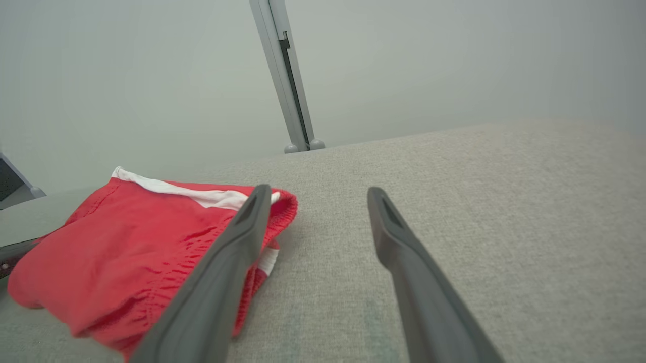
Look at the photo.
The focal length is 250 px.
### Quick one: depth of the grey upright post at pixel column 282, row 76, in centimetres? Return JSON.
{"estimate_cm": 55.7}

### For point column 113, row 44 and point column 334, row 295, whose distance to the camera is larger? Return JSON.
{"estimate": "point column 113, row 44"}

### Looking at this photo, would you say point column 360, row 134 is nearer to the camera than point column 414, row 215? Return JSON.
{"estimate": false}

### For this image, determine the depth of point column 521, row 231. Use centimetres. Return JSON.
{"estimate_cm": 16.9}

